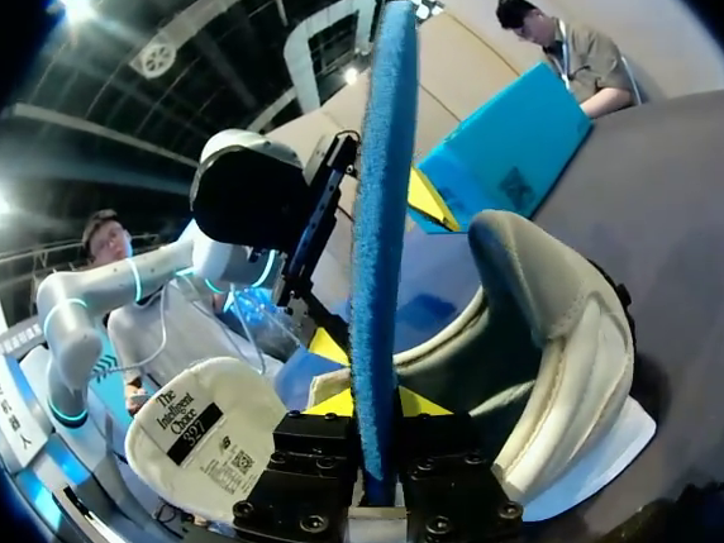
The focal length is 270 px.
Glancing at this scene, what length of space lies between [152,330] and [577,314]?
3.089 feet

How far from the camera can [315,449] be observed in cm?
6.4

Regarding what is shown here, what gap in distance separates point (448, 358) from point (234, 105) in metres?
5.940

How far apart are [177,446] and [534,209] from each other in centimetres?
40.0

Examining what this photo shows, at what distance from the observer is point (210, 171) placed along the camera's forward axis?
0.461 feet

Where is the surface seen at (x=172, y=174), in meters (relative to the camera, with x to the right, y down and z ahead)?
(-3.949, -2.085, 4.261)

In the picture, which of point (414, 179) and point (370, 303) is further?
point (414, 179)

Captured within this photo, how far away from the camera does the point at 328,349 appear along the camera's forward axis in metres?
0.152

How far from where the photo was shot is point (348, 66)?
4.588m

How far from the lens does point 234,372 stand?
0.369ft

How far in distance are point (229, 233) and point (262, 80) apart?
228.65 inches

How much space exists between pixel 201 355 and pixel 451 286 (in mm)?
759

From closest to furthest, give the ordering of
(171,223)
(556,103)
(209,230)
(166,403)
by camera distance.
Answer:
1. (166,403)
2. (209,230)
3. (556,103)
4. (171,223)

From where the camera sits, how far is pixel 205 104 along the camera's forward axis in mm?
3645

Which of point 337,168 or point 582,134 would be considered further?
point 582,134

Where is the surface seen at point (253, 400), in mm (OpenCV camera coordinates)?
(-54, 62, 113)

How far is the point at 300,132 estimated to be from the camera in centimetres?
190.2

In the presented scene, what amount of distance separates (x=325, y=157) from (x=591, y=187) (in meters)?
0.284

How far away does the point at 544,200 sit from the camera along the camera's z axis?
28.2cm

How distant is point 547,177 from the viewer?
28.1 centimetres

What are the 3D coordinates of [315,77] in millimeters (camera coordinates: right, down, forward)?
(-1063, -4208, 4615)

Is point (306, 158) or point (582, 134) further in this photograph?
point (306, 158)

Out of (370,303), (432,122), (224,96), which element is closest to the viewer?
(370,303)
